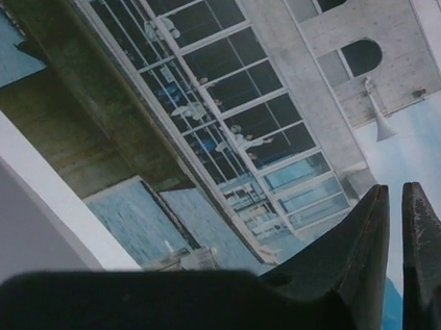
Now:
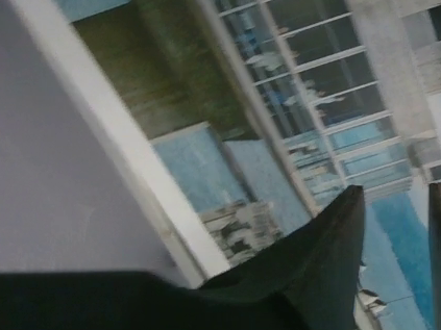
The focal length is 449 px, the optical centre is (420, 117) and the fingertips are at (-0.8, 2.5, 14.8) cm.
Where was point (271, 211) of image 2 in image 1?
[216, 256]
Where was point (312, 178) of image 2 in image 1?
[252, 219]
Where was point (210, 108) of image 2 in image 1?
[140, 162]
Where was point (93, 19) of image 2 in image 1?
[8, 88]
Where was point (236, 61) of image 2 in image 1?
[161, 114]
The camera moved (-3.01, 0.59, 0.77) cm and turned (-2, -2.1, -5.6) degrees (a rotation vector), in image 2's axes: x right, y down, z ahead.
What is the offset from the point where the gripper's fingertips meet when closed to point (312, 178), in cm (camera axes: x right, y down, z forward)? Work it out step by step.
In image 1: (252, 219)
Lens distortion: small
With the camera's turn undone = (252, 219) rotated by (2, 2.1, 5.6) degrees = (263, 186)
Parallax in x = 263 − 312 = -49 px
Pixels from centre = 263 − 420 = -157 px
Depth = (focal length × move right − pixels from centre × move ahead) / parallax = (449 × (-3.01) − (-157) × 0.77) / (-49) = (-1351.49 − (-120.89)) / (-49) = -1230.6 / (-49) = 25.1 cm
Right of the camera = (x − centre x) × depth / focal length = (312 − 420) × 25.1 / 449 = -6.0 cm
Down from the camera = (y − centre y) × depth / focal length = (178 − 117) × 25.1 / 449 = 3.4 cm
From the fingertips = (right, down, depth) − fingertips = (-6.0, 3.4, 25.1) − (-0.8, 2.5, 14.8) = (-5.2, 0.9, 10.3) cm
Between the fingers? no
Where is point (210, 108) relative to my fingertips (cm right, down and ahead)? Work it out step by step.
In image 1: (140, 162)
Lens distortion: small
With the camera's turn undone = (140, 162) rotated by (2, 2.1, 5.6) degrees = (161, 119)
Parallax in x = 161 − 210 = -49 px
Pixels from centre = 161 − 420 = -259 px
Depth = (focal length × move right − pixels from centre × move ahead) / parallax = (449 × (-3.01) − (-259) × 0.77) / (-49) = (-1351.49 − (-199.43)) / (-49) = -1152.06 / (-49) = 23.5 cm
Right of the camera = (x − centre x) × depth / focal length = (210 − 420) × 23.5 / 449 = -11.0 cm
Down from the camera = (y − centre y) × depth / focal length = (108 − 117) × 23.5 / 449 = -0.5 cm
From the fingertips = (right, down, depth) − fingertips = (-11.0, -0.5, 23.5) − (-0.8, 2.5, 14.8) = (-10.2, -3.0, 8.7) cm
Between the fingers? no
